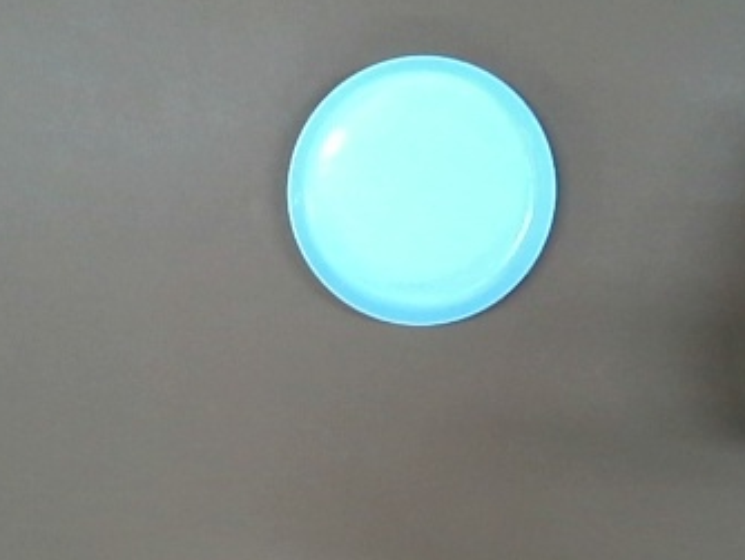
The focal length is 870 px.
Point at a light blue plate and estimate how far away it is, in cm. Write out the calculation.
Pixel: (422, 161)
Edges: (421, 56), (421, 324)
Size in the image = 324 − 56 = 268 px
True size ≈ 18.5 cm
Distance from the camera = focal length × true size ÷ size in the image = 870 × 18.5 ÷ 268 = 60.1 cm
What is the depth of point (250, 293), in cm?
63.6
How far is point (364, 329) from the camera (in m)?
0.635
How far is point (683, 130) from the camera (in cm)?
60.1
